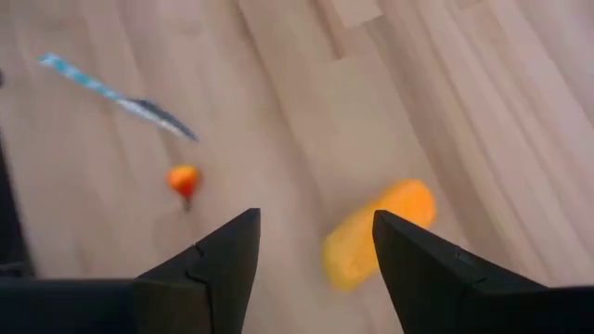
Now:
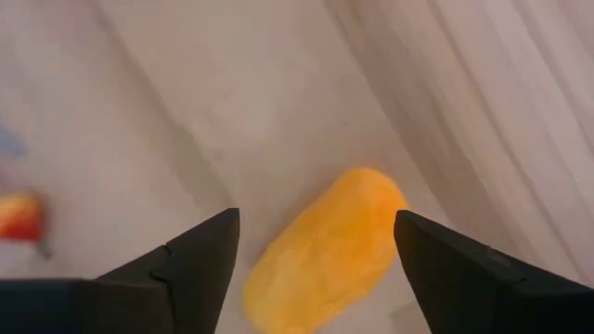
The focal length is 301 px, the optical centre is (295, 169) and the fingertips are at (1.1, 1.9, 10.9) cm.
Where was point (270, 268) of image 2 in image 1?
[341, 235]
